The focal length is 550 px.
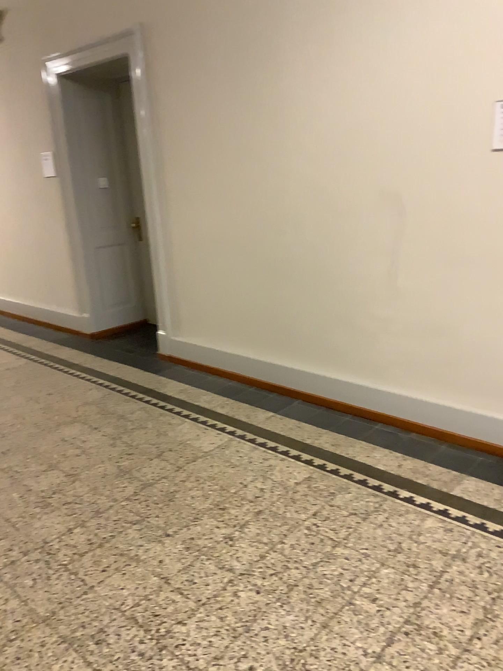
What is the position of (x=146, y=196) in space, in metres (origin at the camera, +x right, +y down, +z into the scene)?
(-0.80, -1.01, 4.28)

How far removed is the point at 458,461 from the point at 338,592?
1139 millimetres

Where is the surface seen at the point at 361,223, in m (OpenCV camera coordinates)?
(0.63, -0.60, 3.15)

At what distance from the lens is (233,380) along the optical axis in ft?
13.4

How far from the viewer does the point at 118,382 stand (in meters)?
4.21

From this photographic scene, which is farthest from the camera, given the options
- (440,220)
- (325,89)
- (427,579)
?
(325,89)

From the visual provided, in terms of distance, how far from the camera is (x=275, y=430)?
333 cm

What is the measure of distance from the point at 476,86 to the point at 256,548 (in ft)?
7.52

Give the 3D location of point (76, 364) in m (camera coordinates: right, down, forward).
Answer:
(-1.45, 0.30, 4.62)

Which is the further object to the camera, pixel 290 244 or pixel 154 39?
pixel 154 39

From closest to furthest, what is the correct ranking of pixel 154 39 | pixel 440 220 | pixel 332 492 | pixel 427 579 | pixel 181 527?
1. pixel 427 579
2. pixel 181 527
3. pixel 332 492
4. pixel 440 220
5. pixel 154 39

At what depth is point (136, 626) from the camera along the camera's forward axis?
1941mm

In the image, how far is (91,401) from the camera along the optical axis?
391 cm

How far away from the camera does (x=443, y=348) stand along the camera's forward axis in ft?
9.91

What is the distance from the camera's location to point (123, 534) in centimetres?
244

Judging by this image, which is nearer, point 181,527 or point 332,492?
point 181,527

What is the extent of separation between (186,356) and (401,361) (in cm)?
185

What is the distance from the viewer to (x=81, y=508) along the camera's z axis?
2.65 metres

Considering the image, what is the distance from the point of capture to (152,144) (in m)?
4.08

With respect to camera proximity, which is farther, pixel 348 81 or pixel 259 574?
pixel 348 81

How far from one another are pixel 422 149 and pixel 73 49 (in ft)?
10.2

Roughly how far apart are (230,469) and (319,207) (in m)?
1.61

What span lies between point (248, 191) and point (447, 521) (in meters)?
2.32
